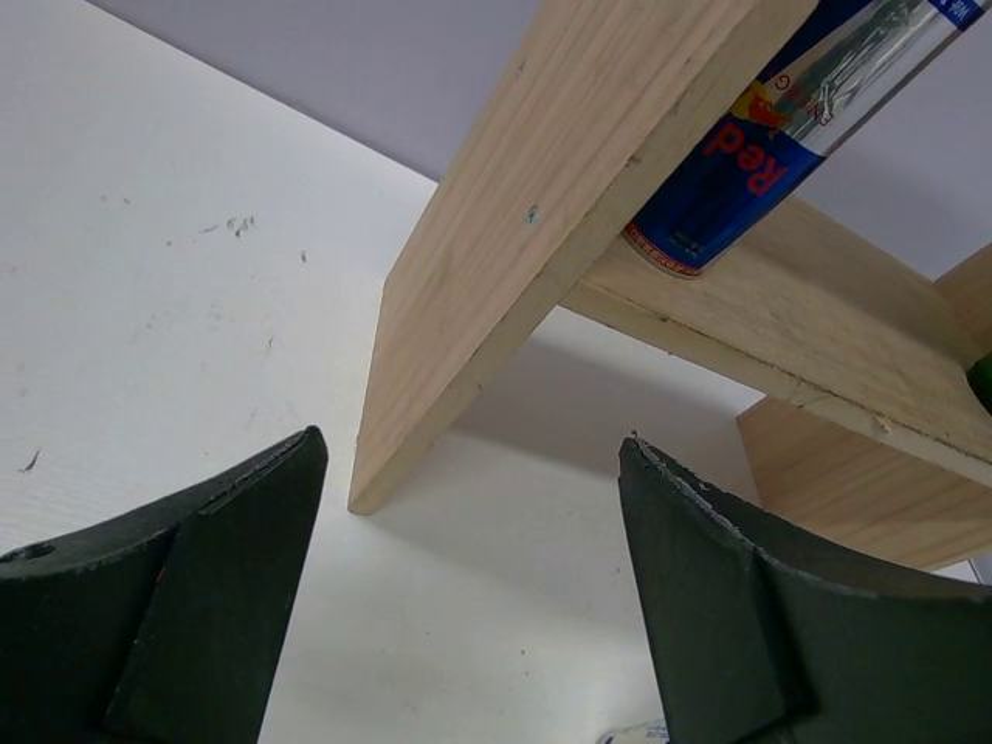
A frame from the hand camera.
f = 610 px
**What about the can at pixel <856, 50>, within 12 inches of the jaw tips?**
yep

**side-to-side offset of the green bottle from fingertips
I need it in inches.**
It comes to 12 inches right.

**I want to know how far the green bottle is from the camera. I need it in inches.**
I'd estimate 15 inches.

